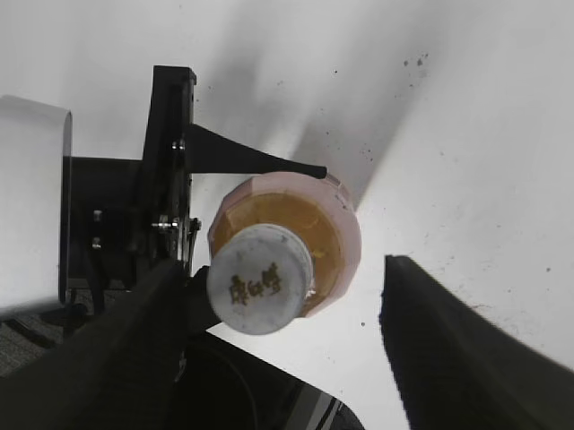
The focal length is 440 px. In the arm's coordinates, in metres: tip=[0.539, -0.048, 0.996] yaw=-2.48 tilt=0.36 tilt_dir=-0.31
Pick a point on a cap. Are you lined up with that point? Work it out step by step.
Cap: at (261, 279)
Where the gripper would land: (284, 290)
Gap right in the picture ≈ -0.006 m
Gap up in the picture ≈ 0.004 m
Picture right, in the arm's axes = (cos(yaw), sin(yaw)) = (cos(-2.48), sin(-2.48)) = (-0.789, -0.614)
Picture up, in the arm's axes = (-sin(yaw), cos(yaw)) = (0.614, -0.789)
Move = gap right · picture right + gap up · picture up = -0.006 · (-0.789, -0.614) + 0.004 · (0.614, -0.789) = (0.007, 0.001) m
Goal = tip + move = (0.539, -0.048) + (0.007, 0.001) = (0.546, -0.047) m
Length of the move = √(0.007² + 0.001²) = 0.007 m
Lined up (within 0.02 m)? 0.007 < 0.02, so yes
